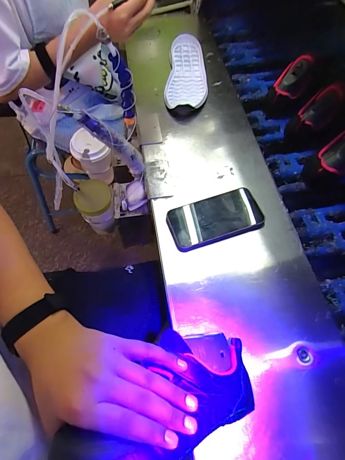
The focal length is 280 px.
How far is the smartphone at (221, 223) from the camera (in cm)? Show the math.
Edges: (171, 232), (258, 205)
Real span across the line of sight ≈ 16.0 cm
Span in the image = √((258 - 171)² + (232 - 205)²) = 91 px
Depth = focal length · real span / span in the image = 280 · 16.0 / 91 = 49.2 cm
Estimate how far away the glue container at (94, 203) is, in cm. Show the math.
Edges: (96, 179), (97, 233)
Real span across the line of sight ≈ 11.6 cm
Span in the image = √((97 - 96)² + (233 - 179)²) = 54 px
Depth = focal length · real span / span in the image = 280 · 11.6 / 54 = 60.1 cm
